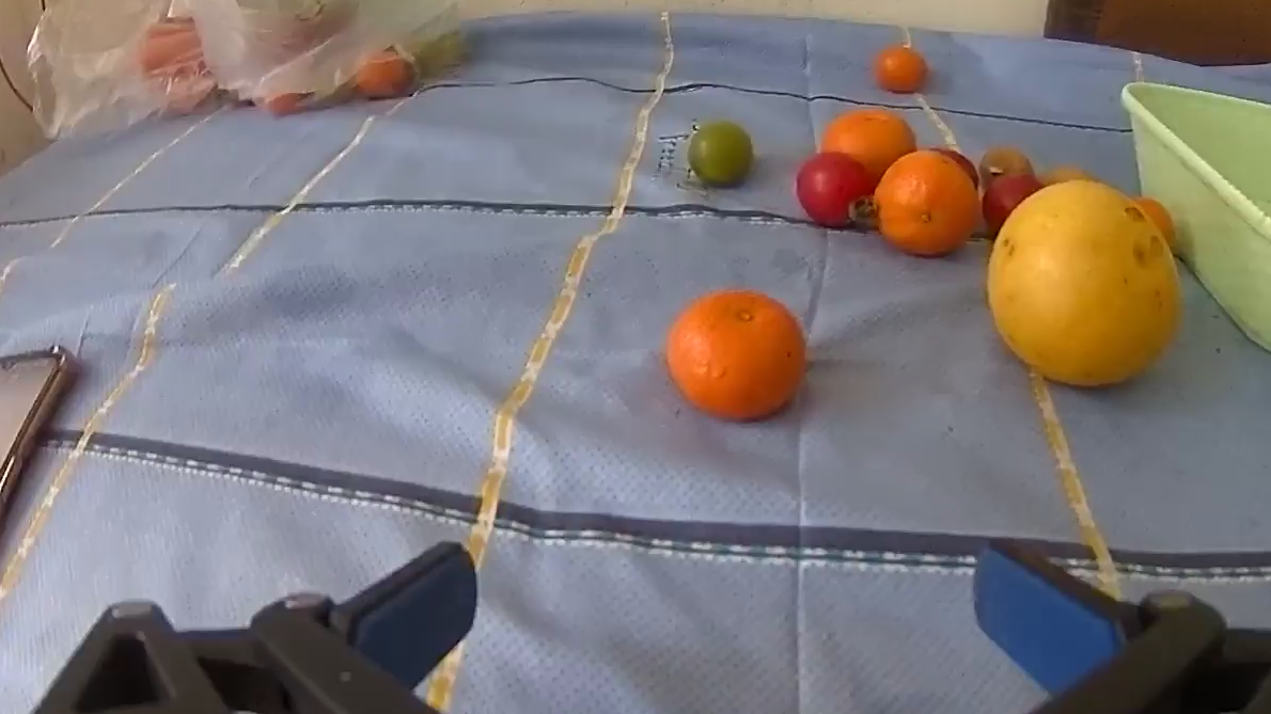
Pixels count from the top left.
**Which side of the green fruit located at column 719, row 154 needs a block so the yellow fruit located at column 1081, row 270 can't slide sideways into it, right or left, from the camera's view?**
right

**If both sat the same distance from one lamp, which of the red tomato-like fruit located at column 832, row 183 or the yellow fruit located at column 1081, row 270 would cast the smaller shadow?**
the red tomato-like fruit

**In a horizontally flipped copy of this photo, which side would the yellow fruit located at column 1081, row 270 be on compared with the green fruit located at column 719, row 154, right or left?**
left

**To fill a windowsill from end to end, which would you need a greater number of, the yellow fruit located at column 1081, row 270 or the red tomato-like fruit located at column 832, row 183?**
the red tomato-like fruit

